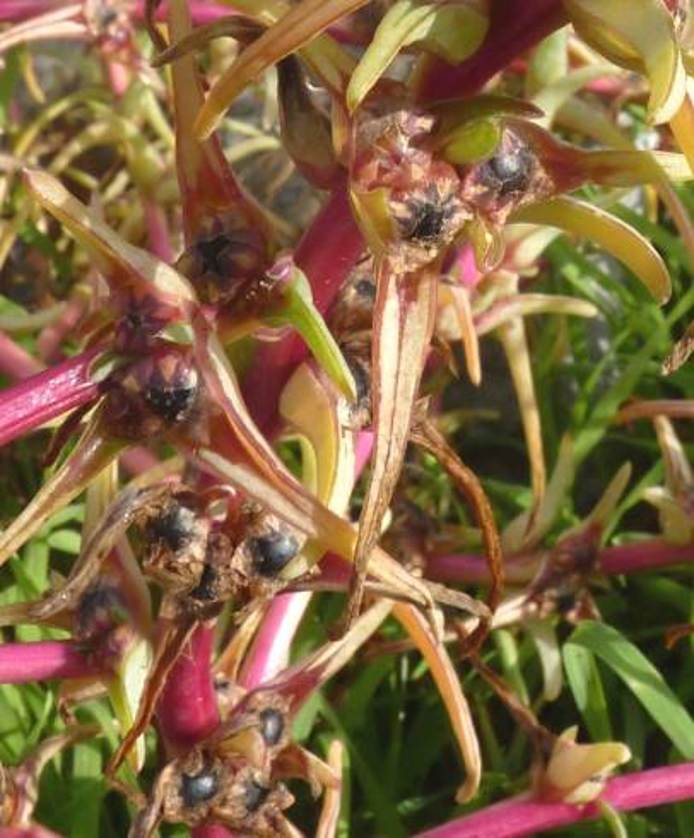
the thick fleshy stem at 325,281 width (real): 0.003 meters
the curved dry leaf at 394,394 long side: 0.015 meters
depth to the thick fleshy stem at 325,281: 0.110 meters
